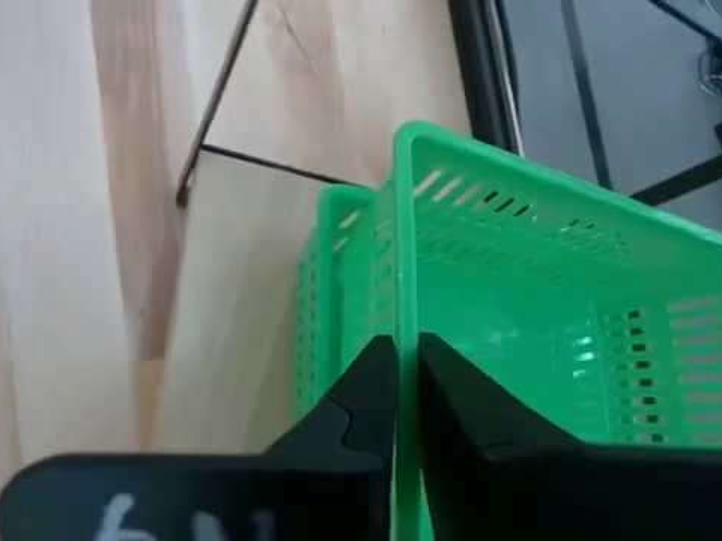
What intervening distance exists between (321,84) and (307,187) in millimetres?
102

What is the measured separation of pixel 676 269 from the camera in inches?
8.36

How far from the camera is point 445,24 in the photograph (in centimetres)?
36.8

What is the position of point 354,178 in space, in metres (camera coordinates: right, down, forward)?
(-0.005, -0.057, 0.301)

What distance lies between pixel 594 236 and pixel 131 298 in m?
0.207

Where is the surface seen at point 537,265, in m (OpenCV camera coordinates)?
(0.077, -0.002, 0.214)

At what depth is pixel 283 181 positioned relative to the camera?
0.747ft

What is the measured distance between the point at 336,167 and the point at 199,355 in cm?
14.8

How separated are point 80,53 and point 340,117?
0.475 ft

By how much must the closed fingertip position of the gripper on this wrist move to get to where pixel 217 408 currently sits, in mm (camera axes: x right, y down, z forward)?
(-67, 38, 87)

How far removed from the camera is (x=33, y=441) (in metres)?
0.200

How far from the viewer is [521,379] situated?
0.711ft

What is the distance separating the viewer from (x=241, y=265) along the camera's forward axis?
0.693 feet

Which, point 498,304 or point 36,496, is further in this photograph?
point 498,304

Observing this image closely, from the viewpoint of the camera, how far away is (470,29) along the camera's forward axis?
36.3 cm

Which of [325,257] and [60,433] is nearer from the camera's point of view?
[325,257]

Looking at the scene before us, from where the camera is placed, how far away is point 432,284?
0.671ft

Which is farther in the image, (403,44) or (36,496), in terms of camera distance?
(403,44)

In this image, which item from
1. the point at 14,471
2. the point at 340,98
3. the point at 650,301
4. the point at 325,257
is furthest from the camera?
the point at 340,98

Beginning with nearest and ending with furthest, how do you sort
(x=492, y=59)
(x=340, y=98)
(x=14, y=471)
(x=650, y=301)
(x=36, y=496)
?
1. (x=36, y=496)
2. (x=14, y=471)
3. (x=650, y=301)
4. (x=340, y=98)
5. (x=492, y=59)

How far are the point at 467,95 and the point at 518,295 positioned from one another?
7.63 inches

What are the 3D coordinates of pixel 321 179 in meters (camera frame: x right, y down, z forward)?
(-0.020, -0.046, 0.242)

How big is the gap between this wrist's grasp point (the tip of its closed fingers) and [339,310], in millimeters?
57

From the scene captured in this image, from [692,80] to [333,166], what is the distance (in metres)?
2.220

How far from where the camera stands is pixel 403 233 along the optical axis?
11.3cm

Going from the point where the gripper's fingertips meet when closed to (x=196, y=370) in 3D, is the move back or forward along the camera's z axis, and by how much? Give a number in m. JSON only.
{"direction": "forward", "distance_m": 0.085}

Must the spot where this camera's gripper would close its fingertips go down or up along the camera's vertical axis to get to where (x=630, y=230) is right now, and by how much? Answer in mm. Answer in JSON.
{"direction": "up", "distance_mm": 34}
